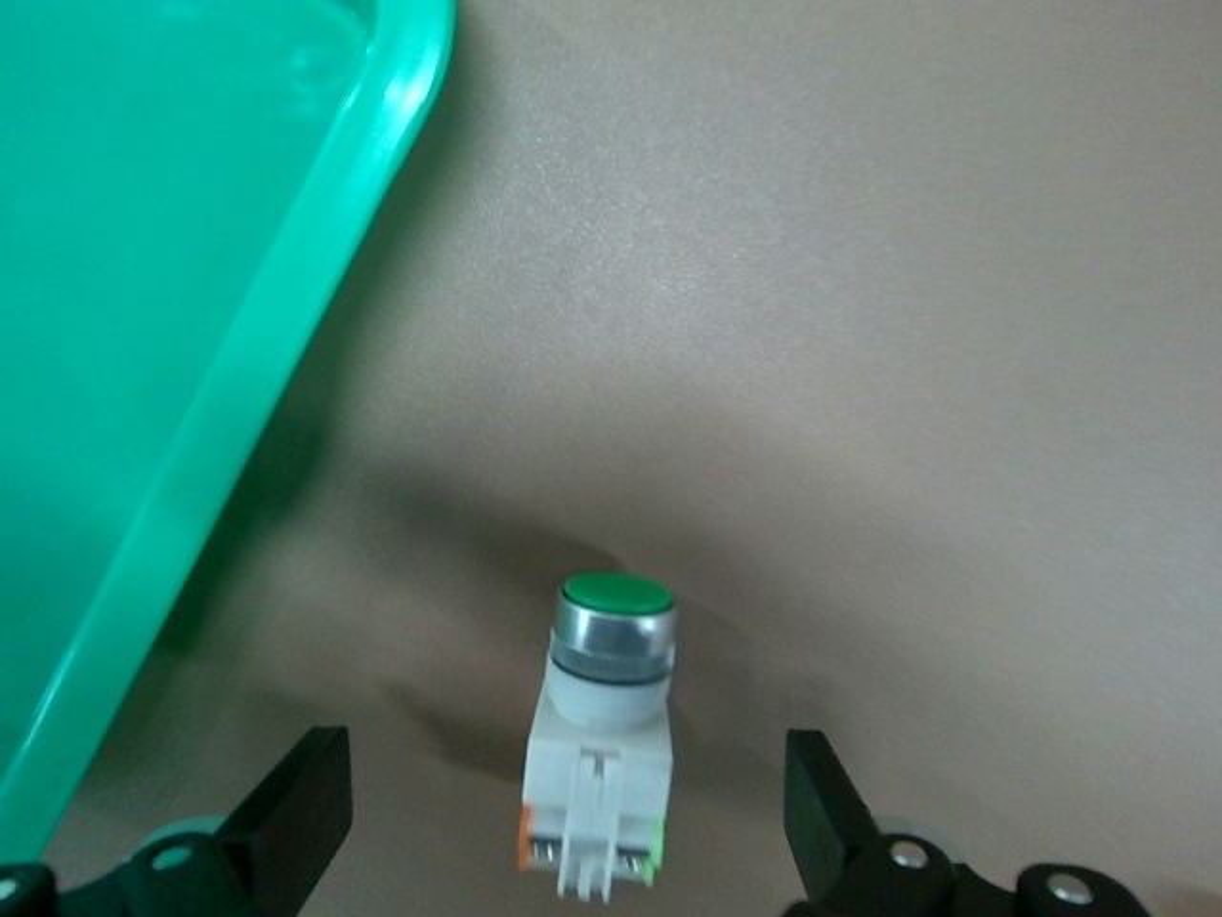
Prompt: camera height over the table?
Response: About 17.1 centimeters.

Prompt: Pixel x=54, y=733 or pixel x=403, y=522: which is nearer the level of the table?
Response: Pixel x=403, y=522.

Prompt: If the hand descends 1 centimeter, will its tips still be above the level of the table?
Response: Yes.

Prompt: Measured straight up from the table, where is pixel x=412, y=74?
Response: About 2.3 centimeters.

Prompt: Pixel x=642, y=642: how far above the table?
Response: About 3.7 centimeters.

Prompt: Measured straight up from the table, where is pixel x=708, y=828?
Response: About 0.0 centimeters.

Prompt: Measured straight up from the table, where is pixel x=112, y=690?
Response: About 2.9 centimeters.

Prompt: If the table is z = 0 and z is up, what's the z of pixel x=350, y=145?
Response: About 2.5 centimeters.

